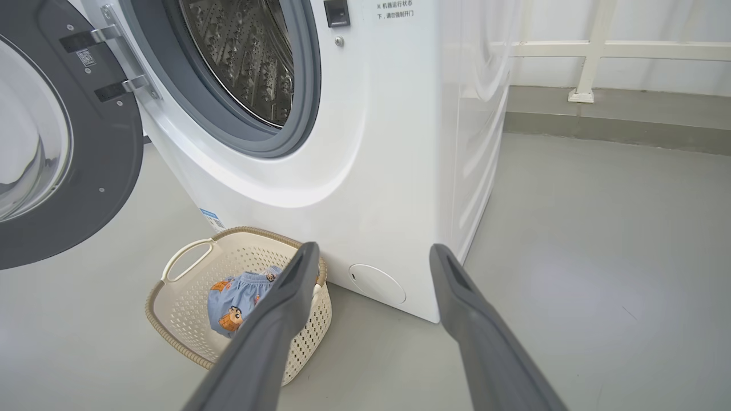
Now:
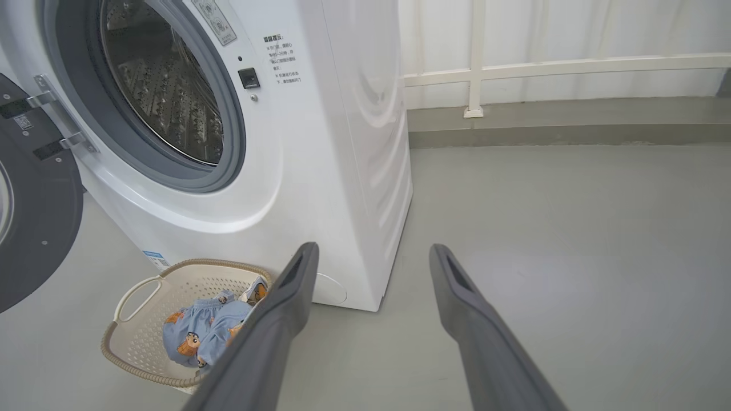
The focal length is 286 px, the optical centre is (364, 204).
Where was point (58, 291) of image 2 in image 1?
[124, 233]
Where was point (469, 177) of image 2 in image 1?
[566, 176]
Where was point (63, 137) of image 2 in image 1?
[126, 78]
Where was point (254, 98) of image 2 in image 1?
[340, 42]
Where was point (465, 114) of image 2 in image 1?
[570, 97]
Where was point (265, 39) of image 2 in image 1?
out of view
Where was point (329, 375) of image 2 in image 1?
[376, 386]
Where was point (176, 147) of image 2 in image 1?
[241, 103]
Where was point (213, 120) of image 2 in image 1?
[283, 77]
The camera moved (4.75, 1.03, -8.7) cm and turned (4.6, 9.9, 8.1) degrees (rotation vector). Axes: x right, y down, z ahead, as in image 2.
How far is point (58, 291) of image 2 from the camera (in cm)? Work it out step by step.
Match in image 1: (124, 233)
Lens distortion: too large to triangulate
Depth ≈ 80.9 cm
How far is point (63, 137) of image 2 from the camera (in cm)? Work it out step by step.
Match in image 1: (126, 78)
Lens distortion: too large to triangulate
Depth ≈ 46.1 cm
